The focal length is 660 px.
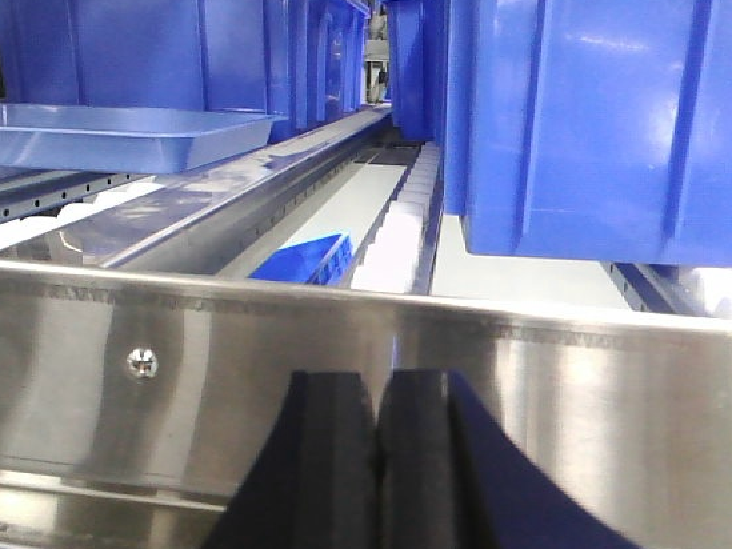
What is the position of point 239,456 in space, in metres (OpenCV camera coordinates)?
(-0.038, 0.054, 0.202)

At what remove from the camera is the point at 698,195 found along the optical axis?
0.29 metres

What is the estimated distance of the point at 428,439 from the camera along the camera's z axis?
9.4 centimetres

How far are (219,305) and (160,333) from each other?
1.9 cm

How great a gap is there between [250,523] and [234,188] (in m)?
0.35

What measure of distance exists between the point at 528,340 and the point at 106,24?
0.62m

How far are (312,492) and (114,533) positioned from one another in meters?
0.16

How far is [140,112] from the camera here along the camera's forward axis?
62.2 centimetres

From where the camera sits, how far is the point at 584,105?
0.28 m

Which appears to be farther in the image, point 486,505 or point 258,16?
point 258,16

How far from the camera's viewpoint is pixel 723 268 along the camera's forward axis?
1.037 ft

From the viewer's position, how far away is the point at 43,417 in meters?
0.20

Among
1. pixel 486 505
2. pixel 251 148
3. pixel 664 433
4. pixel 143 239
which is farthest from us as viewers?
pixel 251 148

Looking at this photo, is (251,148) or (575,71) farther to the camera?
(251,148)

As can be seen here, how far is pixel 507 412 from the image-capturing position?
0.636 ft

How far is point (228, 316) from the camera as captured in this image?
197mm

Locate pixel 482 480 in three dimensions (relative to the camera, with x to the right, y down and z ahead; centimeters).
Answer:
(1.4, 2.5, 8.1)

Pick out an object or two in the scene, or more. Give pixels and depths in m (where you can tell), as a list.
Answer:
- blue tray [91,137]
- lip [544,379]: 0.186 m
